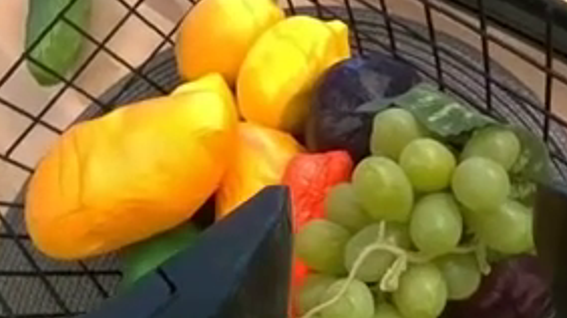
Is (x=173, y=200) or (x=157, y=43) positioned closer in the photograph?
(x=173, y=200)

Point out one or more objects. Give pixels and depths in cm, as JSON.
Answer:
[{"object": "green grapes", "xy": [409, 236], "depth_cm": 21.9}]

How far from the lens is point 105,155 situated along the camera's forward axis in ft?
0.978

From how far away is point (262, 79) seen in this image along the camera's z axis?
1.060ft

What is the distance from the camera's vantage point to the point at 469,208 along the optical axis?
0.213 metres

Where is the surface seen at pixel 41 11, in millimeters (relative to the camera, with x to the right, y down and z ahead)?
(-160, -99, 448)

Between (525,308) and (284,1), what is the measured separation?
0.238 metres

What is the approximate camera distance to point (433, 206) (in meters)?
0.214

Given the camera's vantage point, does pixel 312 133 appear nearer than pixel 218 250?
No

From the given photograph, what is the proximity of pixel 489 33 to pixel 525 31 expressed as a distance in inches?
0.93

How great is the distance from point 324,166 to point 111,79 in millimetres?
228

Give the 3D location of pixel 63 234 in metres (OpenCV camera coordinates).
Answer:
(-0.097, 0.033, 0.308)

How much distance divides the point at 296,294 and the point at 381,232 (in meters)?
0.045

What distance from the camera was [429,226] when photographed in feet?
0.696

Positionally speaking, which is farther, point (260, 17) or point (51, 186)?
point (260, 17)

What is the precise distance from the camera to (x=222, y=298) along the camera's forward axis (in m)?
0.070

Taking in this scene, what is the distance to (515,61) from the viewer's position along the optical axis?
0.322 metres

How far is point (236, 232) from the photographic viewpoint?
8.7cm
